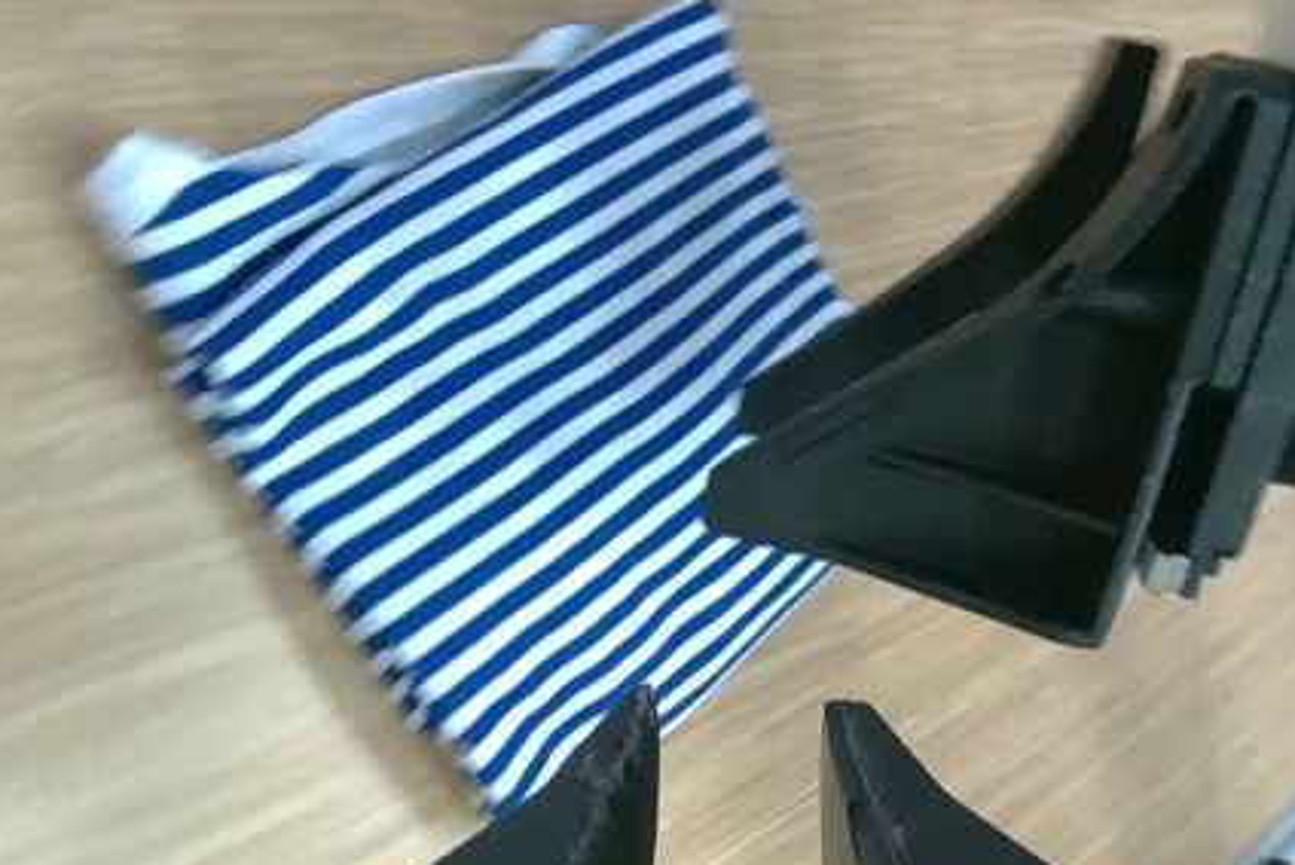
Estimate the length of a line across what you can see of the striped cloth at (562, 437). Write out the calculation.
Actual size ≈ 17.0 cm
Opposite edges: (397, 89), (690, 708)
Size in the image = √((690 - 397)² + (708 - 89)²) = 685 px
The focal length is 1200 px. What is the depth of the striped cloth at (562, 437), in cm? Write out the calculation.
Distance = focal length × actual size / size in the image = 1200 × 17.0 / 685 = 29.8 cm
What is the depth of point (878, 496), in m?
0.223
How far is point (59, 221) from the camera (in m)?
0.237
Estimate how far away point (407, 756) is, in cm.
29.4
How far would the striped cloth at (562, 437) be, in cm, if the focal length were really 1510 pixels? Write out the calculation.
Distance = focal length × actual size / size in the image = 1510 × 17.0 / 685 = 37.5 cm
